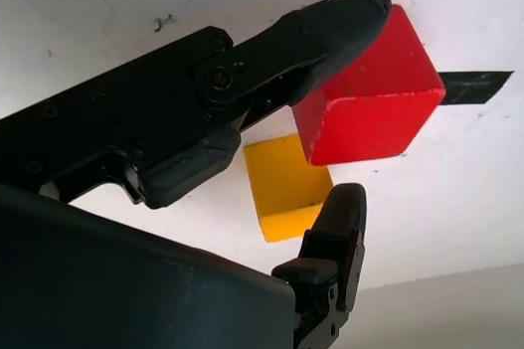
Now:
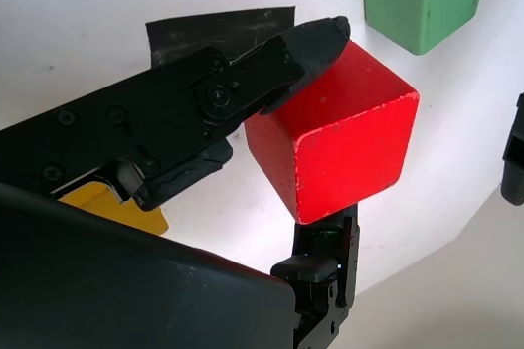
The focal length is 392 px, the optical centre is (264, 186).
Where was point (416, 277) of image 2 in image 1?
[494, 277]
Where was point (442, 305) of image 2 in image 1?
[511, 312]
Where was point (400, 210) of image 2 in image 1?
[513, 225]
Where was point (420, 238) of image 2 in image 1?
[519, 249]
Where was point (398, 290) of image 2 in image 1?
[471, 282]
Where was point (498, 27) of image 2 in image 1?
out of view
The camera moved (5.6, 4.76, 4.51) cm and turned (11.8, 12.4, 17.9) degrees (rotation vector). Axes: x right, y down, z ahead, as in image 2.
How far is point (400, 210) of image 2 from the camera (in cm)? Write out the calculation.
Same point in image 1: (513, 225)
Lens distortion: small
Corrected for the turn = (513, 225) rotated by (-11.8, -12.4, -17.9) degrees = (423, 239)
Disparity in y = 239 - 210 = 29 px
Pixels from centre = 239 - 186 = 53 px
Depth = (focal length · move down - pixels from centre · move ahead) / disparity = (392 · 4.76 - 53 · 4.51) / 29 = (1865.92 - 239.03) / 29 = 1626.89 / 29 = 56.1 cm
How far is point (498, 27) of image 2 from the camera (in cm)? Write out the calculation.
Same point in image 1: out of view, so can't triangulate
Estimated depth ≈ 35.9 cm
